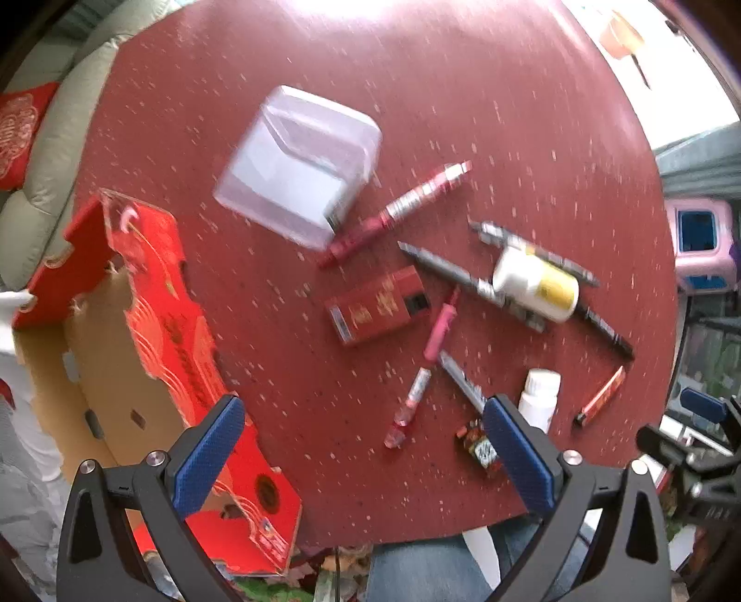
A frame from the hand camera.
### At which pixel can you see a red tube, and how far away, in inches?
column 599, row 395, 8 in

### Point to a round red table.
column 463, row 93

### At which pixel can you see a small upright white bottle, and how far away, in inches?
column 539, row 398, 7 in

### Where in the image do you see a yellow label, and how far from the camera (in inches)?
column 556, row 289, 6 in

